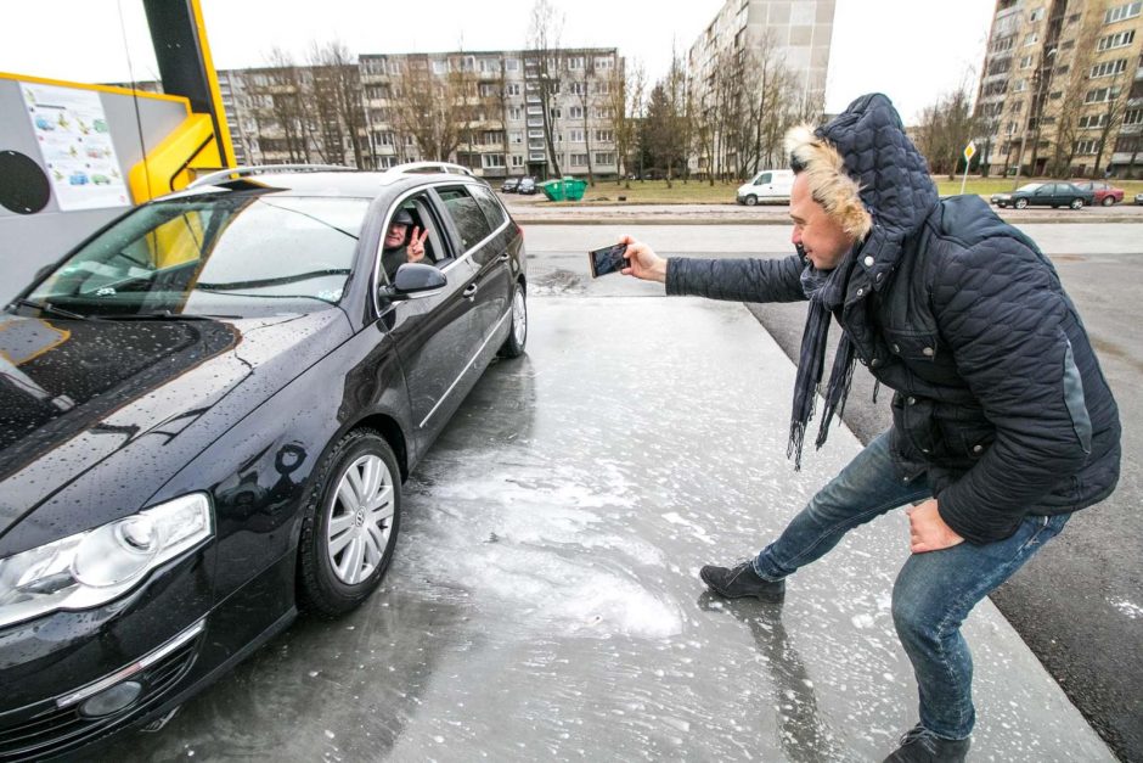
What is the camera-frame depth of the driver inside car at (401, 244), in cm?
301.6
